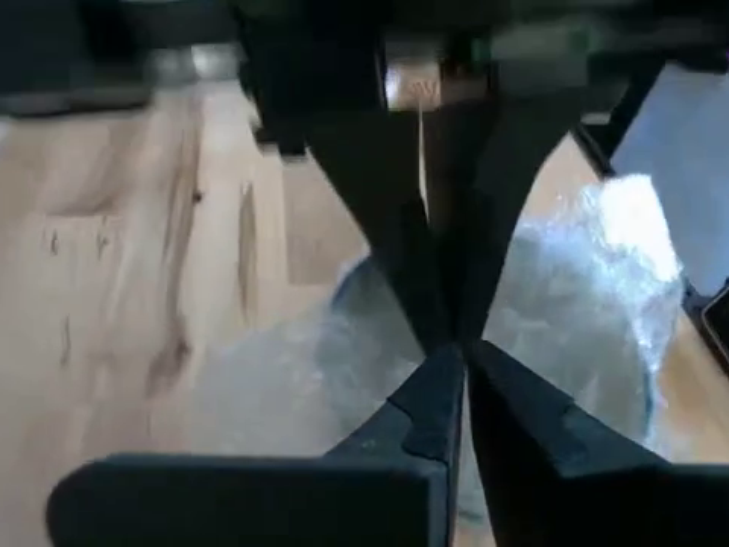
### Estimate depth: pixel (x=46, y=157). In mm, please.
304 mm.

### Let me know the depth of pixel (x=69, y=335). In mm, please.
231 mm.

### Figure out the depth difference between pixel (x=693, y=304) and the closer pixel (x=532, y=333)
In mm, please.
144 mm.

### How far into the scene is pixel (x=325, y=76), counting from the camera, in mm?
94 mm.

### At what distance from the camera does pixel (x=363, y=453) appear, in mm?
62 mm.

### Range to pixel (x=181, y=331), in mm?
236 mm.

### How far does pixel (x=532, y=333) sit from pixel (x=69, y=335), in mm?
205 mm.

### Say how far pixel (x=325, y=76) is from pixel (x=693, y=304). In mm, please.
268 mm.

